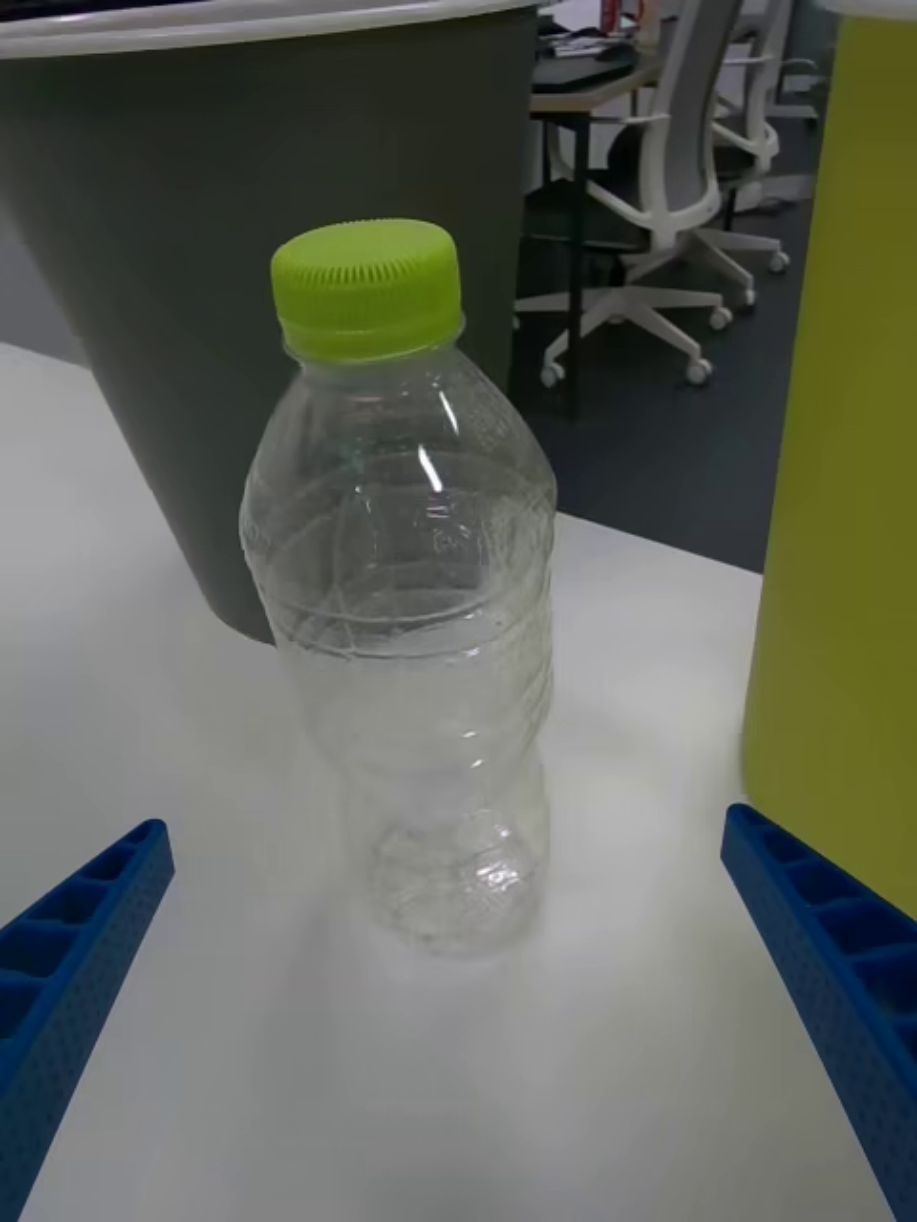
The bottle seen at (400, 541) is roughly 6 centimeters across.
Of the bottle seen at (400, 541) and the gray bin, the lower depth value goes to the bottle.
